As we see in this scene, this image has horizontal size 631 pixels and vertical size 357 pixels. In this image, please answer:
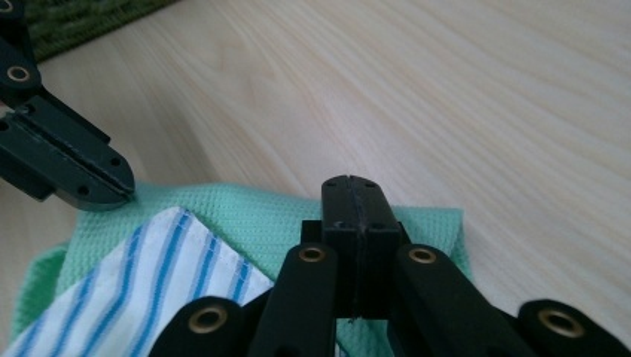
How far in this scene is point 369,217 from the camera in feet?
0.253

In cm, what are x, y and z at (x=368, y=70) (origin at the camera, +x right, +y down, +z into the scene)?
(3.2, -6.4, 19.2)

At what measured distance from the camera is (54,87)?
0.714ft

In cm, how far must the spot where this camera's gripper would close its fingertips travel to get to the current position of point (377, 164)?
5.4

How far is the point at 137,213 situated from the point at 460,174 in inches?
5.57

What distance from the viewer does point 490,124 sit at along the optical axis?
16.4cm

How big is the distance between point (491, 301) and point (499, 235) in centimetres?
2.8

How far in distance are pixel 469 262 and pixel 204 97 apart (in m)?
0.168

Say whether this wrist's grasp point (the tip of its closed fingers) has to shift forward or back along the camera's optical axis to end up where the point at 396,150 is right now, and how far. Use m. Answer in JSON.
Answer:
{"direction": "forward", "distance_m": 0.050}

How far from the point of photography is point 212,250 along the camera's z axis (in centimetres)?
11.8

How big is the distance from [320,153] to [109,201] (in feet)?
0.310

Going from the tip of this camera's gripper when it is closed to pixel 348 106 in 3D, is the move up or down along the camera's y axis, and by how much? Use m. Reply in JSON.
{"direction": "up", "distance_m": 0.046}

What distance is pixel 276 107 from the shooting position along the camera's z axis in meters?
0.185

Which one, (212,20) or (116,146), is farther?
(212,20)

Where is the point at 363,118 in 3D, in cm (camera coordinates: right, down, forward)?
(2.6, -3.2, 17.4)

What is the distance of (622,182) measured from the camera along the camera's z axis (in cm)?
14.2

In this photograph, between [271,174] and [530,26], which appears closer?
[271,174]

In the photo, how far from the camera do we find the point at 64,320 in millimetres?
114

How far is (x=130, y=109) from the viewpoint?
19.9 centimetres

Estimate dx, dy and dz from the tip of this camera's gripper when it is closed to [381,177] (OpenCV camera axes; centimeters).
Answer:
(2.3, -0.7, 4.4)

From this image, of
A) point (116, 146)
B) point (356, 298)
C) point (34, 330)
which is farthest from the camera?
point (116, 146)

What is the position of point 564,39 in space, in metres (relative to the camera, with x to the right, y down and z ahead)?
(0.146, -0.081, 0.187)

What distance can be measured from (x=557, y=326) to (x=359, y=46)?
0.604 feet

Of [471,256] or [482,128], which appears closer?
[471,256]

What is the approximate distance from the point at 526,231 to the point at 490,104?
0.070m

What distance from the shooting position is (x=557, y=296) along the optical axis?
123mm

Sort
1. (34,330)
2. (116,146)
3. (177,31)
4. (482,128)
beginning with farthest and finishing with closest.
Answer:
(177,31) → (116,146) → (482,128) → (34,330)
